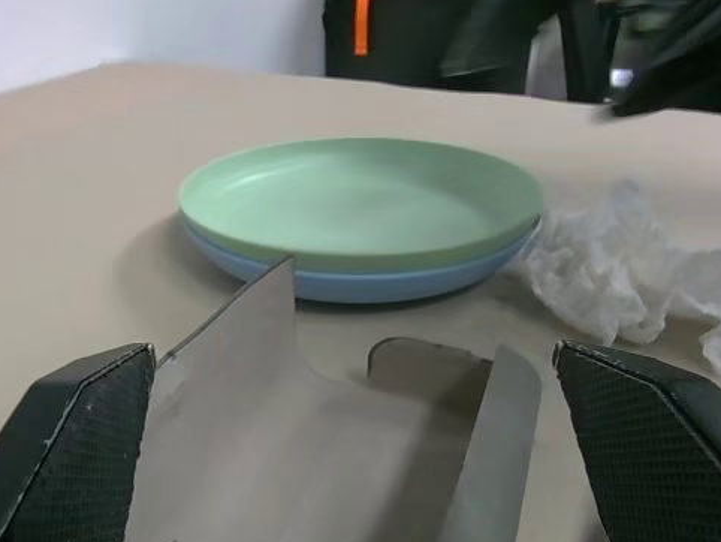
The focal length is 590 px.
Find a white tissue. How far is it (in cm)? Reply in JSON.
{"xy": [605, 267], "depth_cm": 23.7}
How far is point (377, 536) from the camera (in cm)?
17.0
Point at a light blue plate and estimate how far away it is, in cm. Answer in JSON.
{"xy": [331, 286], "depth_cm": 25.2}
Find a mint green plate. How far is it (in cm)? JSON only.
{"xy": [349, 204], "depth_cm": 36.2}
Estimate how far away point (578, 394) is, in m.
0.096
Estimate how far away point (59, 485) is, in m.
0.066
